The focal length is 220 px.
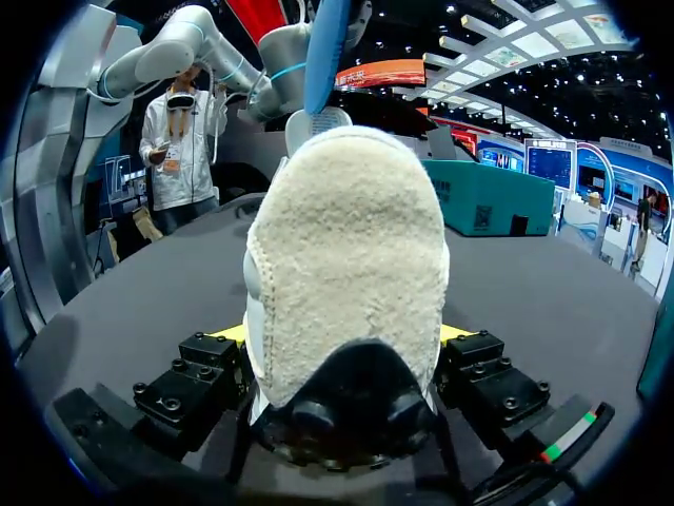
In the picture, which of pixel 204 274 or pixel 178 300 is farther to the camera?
pixel 204 274

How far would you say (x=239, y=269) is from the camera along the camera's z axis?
252mm

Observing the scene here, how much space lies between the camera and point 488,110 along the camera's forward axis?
15.818ft

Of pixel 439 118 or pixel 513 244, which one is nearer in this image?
pixel 513 244

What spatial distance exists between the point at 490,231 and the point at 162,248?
2.042ft

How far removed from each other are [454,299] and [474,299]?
0.90 inches

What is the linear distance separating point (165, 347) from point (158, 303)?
7.6 cm

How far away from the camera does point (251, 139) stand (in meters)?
2.27

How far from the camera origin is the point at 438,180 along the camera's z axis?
1.544ft

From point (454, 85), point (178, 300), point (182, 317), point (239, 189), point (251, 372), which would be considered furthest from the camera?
point (454, 85)

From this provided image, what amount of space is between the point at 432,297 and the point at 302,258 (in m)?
0.04

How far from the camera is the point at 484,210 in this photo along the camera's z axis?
0.36m

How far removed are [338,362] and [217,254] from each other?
302mm

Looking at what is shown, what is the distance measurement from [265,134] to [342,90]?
1040 millimetres

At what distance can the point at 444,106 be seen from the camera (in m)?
4.95

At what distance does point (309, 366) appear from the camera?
2.06 inches

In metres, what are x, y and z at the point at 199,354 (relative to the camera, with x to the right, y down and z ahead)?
(-0.051, 0.040, 0.060)

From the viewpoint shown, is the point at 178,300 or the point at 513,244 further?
the point at 513,244

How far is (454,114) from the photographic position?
16.397 ft

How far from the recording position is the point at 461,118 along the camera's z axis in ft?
16.44

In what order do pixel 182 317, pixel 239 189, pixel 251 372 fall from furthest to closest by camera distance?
pixel 239 189
pixel 182 317
pixel 251 372

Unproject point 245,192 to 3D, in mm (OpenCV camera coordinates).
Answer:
(-1140, -598, 2447)

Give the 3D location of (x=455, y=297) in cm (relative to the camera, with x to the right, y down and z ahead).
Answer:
(11.3, 5.5, 19.6)
